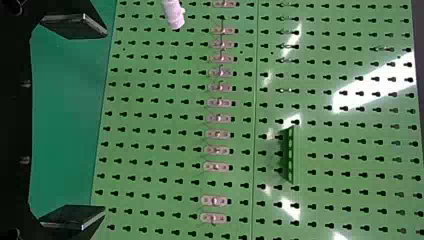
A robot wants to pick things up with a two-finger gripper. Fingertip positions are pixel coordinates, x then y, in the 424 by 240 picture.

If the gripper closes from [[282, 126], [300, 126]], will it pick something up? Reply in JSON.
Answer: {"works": false, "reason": "off_balance"}

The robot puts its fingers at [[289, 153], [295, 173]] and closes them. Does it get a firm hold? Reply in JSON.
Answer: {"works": false, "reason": "too_narrow"}

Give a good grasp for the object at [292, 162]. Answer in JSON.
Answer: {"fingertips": [[280, 154], [304, 153]]}

